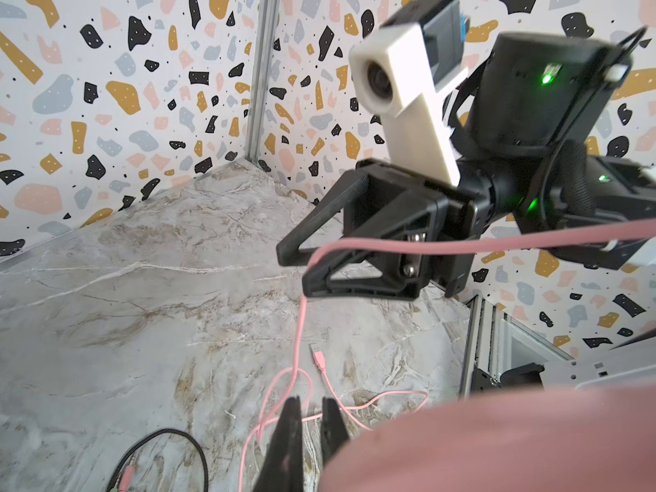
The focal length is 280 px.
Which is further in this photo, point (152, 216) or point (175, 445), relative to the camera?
point (152, 216)

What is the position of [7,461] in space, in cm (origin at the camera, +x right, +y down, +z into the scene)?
(-34.5, 21.5, 26.8)

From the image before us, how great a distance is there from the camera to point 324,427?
0.077 metres

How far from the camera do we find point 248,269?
53.8 cm

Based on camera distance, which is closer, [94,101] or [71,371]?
[71,371]

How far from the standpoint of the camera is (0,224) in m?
0.395

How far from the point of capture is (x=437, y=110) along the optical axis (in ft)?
0.488

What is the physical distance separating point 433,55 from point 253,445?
42.4cm

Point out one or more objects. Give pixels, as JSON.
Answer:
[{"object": "pink cable", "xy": [438, 245]}]

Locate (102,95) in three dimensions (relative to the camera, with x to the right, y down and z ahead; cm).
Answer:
(-36.3, -22.5, 43.6)

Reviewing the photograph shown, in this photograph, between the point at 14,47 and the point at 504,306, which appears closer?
the point at 14,47

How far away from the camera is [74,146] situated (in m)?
0.435

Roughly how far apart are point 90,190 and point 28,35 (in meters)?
0.221

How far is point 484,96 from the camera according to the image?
0.615 feet

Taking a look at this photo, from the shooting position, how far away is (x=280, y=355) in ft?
1.464

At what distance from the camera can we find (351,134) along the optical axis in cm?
69.4

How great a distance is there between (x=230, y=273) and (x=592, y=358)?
0.551m

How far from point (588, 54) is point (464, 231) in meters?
0.107
